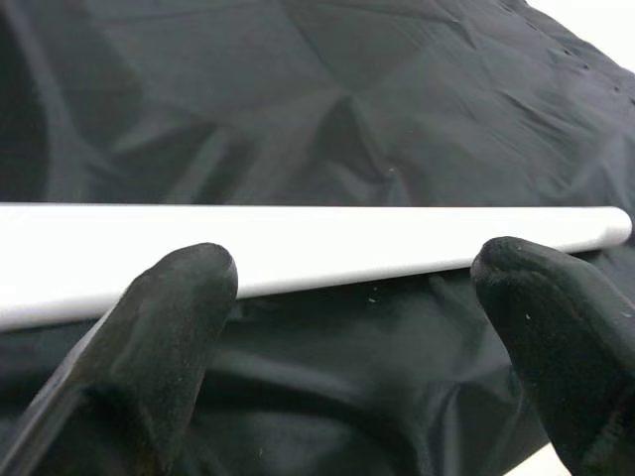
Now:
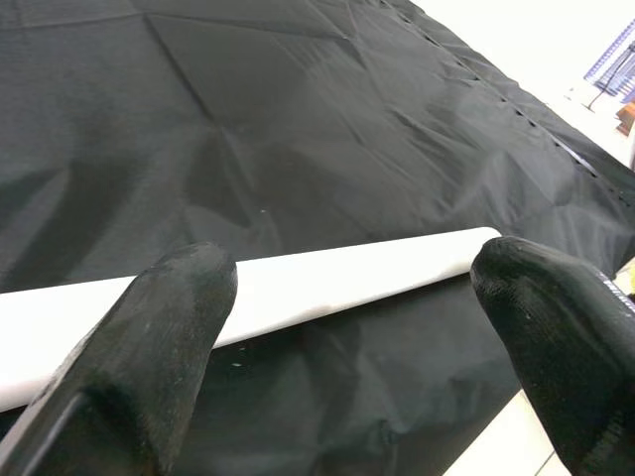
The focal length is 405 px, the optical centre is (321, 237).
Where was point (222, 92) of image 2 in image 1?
[347, 65]
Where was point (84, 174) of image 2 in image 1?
[244, 124]
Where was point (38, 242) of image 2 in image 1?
[215, 175]
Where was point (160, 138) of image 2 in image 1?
[300, 100]
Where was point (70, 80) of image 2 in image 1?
[224, 49]
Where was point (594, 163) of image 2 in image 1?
out of view
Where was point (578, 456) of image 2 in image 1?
on the gripper
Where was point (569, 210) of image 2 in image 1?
out of view
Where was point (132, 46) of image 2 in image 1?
[269, 22]
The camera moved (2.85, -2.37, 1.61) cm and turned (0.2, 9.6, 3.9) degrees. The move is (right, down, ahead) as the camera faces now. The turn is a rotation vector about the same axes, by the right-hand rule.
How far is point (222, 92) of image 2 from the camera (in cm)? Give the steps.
Match in image 1: (347, 65)
Lens distortion: small
With the camera's turn undone = (347, 65) rotated by (-0.2, -9.6, -3.9) degrees = (267, 67)
Disparity in x = 267 - 222 = 45 px
Pixels from centre = 267 - 321 = -54 px
Depth = (focal length * move right - pixels from centre * move ahead) / disparity = (405 * 2.85 - (-54) * 1.61) / 45 = (1154.25 - (-86.94)) / 45 = 1241.19 / 45 = 27.6 cm
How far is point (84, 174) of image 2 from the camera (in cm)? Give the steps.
Match in image 1: (244, 124)
Lens distortion: small
With the camera's turn undone = (244, 124) rotated by (-0.2, -9.6, -3.9) degrees = (163, 128)
Disparity in x = 163 - 84 = 79 px
Pixels from centre = 163 - 321 = -158 px
Depth = (focal length * move right - pixels from centre * move ahead) / disparity = (405 * 2.85 - (-158) * 1.61) / 79 = (1154.25 - (-254.38)) / 79 = 1408.63 / 79 = 17.8 cm
